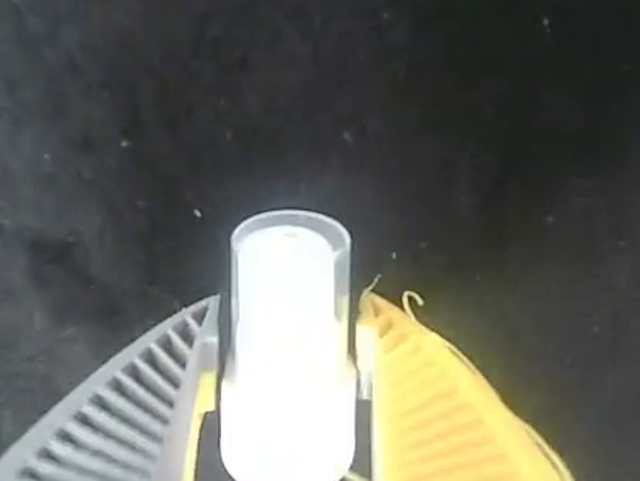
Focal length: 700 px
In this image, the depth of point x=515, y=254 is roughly 12.4 centimeters.
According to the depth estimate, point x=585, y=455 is 15.3 centimeters from the camera.
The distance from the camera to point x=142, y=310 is 12.4 centimeters.
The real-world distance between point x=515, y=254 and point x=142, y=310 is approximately 6.6 centimeters.
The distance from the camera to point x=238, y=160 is 11.1 centimeters.
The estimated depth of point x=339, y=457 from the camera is 12.1 centimeters.
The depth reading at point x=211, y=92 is 10.5 centimeters.
